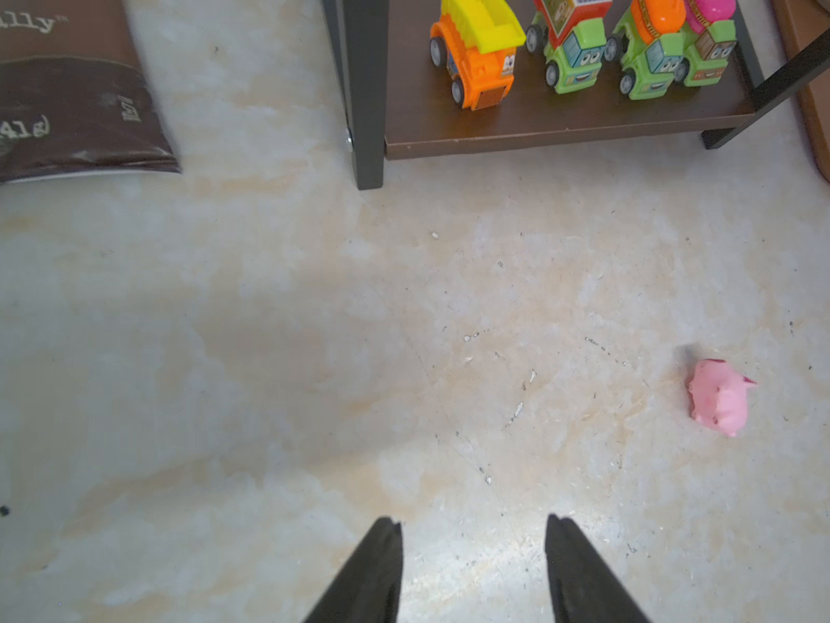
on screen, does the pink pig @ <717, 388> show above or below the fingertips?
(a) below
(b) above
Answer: (b) above
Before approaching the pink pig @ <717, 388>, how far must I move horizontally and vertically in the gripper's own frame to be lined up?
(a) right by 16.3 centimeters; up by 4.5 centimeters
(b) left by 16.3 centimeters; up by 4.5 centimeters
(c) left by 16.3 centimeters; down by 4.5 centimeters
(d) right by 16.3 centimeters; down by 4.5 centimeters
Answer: (d) right by 16.3 centimeters; down by 4.5 centimeters
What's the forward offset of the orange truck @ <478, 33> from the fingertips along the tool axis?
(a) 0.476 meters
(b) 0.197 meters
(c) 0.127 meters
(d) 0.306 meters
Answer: (c) 0.127 meters
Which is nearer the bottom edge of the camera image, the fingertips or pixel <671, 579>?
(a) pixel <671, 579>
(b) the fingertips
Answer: (a) pixel <671, 579>
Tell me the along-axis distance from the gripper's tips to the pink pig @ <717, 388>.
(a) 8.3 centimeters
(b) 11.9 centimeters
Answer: (b) 11.9 centimeters
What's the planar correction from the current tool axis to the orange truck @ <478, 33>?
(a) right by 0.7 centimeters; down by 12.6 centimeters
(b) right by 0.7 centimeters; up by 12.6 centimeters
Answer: (b) right by 0.7 centimeters; up by 12.6 centimeters
